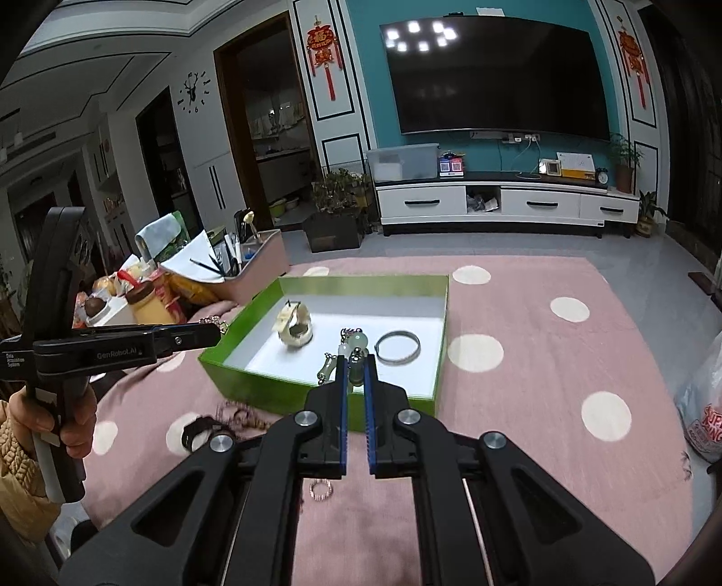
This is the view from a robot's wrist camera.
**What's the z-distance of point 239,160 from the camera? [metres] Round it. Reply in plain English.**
Looks like 2.3 meters.

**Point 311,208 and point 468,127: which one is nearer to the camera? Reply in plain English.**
Point 468,127 is closer.

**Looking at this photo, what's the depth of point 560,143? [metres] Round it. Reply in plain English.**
1.4 meters.

